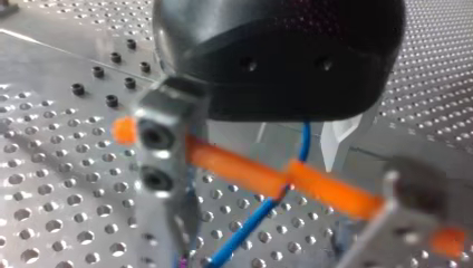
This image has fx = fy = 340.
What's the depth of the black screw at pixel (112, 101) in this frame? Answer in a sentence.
The range from the camera to the black screw at pixel (112, 101) is 10.9 inches.
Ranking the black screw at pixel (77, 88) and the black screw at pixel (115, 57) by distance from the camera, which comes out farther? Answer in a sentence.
In terms of distance to the camera, between the black screw at pixel (77, 88) and the black screw at pixel (115, 57) the larger belongs to the black screw at pixel (115, 57).
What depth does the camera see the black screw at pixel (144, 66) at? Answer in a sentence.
Looking through the camera, the black screw at pixel (144, 66) is about 12.8 inches away.
